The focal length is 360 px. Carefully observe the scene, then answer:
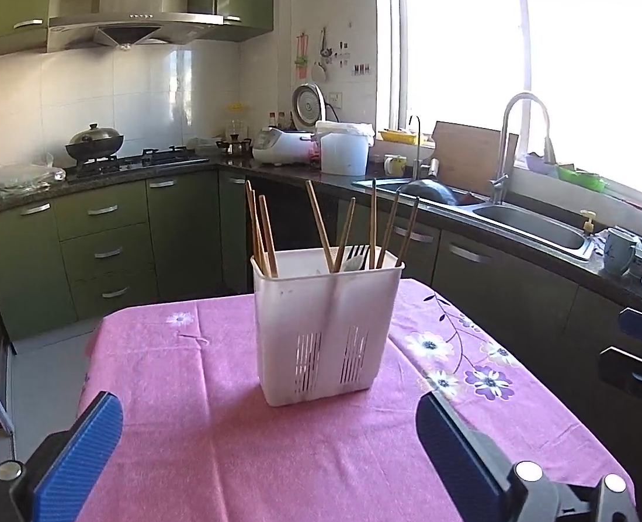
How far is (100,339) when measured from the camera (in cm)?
44.1

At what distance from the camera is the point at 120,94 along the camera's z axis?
1.765m

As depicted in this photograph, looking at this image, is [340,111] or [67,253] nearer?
[67,253]

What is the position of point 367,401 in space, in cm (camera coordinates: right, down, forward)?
(5.6, 15.8, 38.5)

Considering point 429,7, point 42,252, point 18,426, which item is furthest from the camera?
point 429,7

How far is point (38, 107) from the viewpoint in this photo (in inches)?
56.41

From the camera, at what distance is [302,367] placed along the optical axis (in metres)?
0.351

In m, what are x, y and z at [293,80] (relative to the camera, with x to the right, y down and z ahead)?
(-0.132, -1.104, 1.997)

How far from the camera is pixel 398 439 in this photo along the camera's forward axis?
333 millimetres

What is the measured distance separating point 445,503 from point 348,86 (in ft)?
6.136

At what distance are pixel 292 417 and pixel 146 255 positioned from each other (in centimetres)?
159.5

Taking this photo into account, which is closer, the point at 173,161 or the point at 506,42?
the point at 506,42

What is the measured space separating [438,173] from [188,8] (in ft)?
6.132

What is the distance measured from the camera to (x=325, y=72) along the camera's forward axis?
1.823m

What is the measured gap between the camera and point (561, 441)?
0.319 metres

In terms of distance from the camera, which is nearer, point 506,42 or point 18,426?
point 18,426

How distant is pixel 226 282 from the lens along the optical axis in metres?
2.047

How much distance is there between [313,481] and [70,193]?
161.0 cm

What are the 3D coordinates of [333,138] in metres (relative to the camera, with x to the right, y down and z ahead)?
(0.059, -0.489, 1.387)

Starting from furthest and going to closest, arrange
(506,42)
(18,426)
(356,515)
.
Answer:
(506,42)
(18,426)
(356,515)

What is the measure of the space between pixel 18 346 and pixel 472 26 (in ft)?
8.842

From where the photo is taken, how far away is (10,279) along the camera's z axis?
1.202 m

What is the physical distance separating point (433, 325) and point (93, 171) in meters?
1.742
